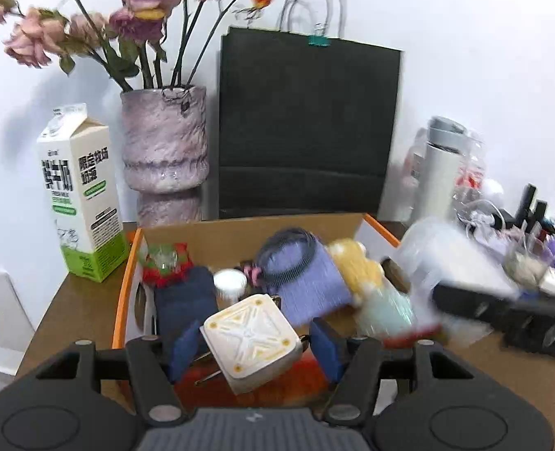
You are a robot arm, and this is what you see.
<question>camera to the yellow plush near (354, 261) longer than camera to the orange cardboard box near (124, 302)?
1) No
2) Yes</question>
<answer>2) Yes</answer>
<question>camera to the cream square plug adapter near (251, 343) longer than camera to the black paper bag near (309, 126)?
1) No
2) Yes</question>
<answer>1) No</answer>
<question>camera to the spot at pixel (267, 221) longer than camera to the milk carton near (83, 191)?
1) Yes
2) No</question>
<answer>1) Yes</answer>
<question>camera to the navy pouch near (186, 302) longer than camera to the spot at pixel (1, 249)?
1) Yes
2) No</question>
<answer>2) No</answer>
